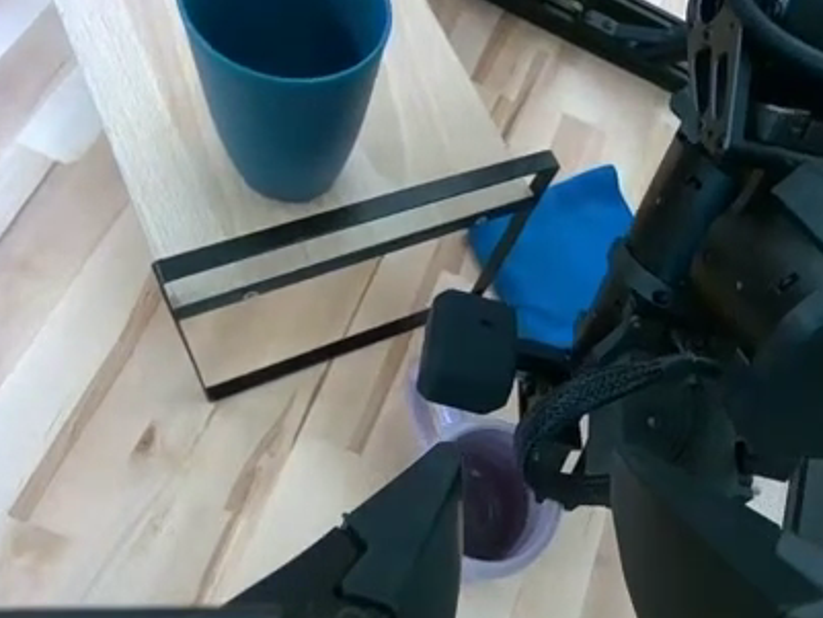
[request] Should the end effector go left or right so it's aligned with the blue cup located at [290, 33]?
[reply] left
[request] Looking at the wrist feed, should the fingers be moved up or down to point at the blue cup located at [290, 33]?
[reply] up
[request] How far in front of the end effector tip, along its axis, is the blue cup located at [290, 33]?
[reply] 23.1 cm
